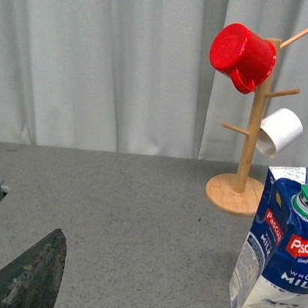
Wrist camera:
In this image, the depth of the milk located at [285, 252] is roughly 27.6 cm.
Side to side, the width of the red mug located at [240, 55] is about 9.4 cm.
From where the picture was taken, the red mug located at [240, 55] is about 40.1 cm away.
